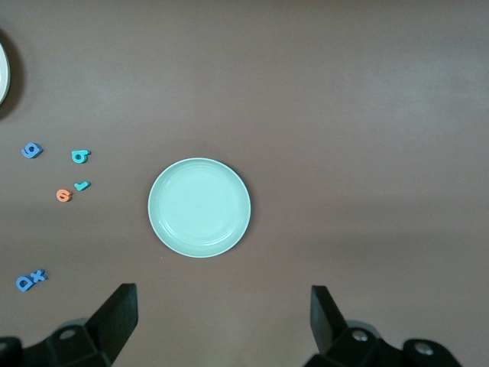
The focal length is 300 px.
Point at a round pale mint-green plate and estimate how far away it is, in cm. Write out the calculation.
Position in the image: (199, 206)
Opposite edges: (148, 207), (250, 207)
Size in pixels = 250 − 148 = 102 px
True size ≈ 19.8 cm
Depth = focal length × true size ÷ size in pixels = 300 × 19.8 ÷ 102 = 58.2 cm
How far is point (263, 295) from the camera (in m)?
0.629
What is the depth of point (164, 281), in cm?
62.6
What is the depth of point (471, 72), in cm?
55.3
